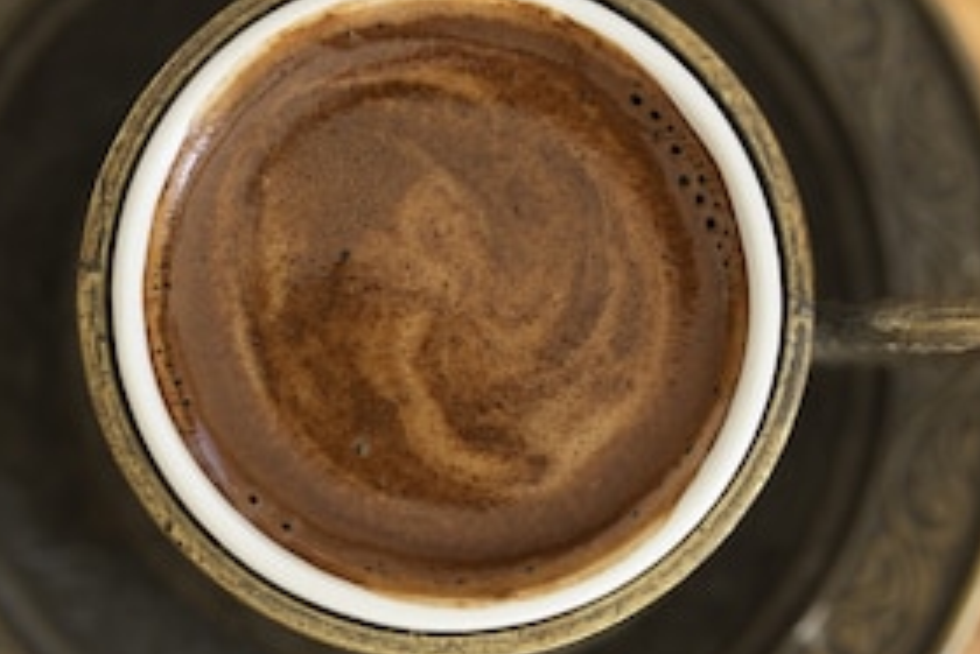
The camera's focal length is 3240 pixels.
**Estimate how far from the lens the coffee cup @ (467, 306) is.
[A] 16.6 inches
[B] 11.0 inches**
B

